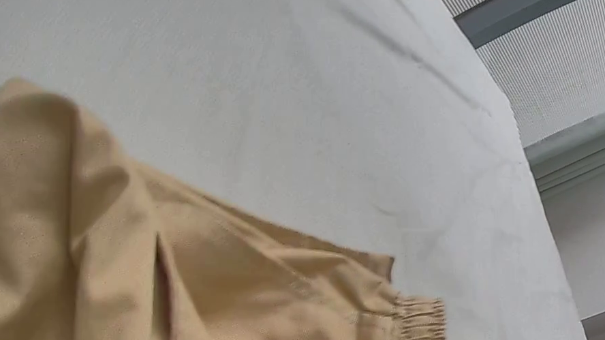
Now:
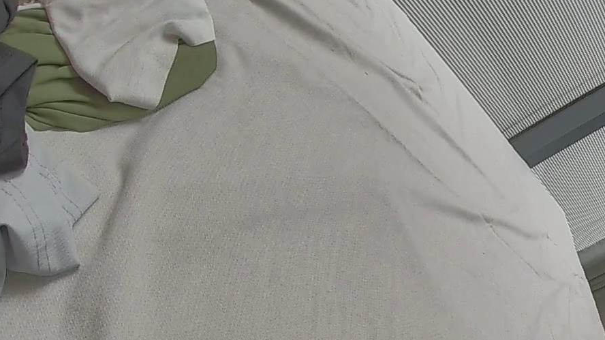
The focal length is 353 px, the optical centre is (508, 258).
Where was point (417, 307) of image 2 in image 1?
[297, 100]
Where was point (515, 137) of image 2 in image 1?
[458, 16]
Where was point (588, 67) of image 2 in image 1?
out of view
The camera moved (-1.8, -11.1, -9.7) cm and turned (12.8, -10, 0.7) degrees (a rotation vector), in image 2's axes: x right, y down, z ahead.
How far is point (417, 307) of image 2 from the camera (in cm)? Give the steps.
Match in image 1: (297, 100)
Lens distortion: too large to triangulate
Estimated depth ≈ 36.3 cm
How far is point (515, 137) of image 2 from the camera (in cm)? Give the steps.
Match in image 1: (458, 16)
Lens distortion: too large to triangulate
Estimated depth ≈ 146.5 cm
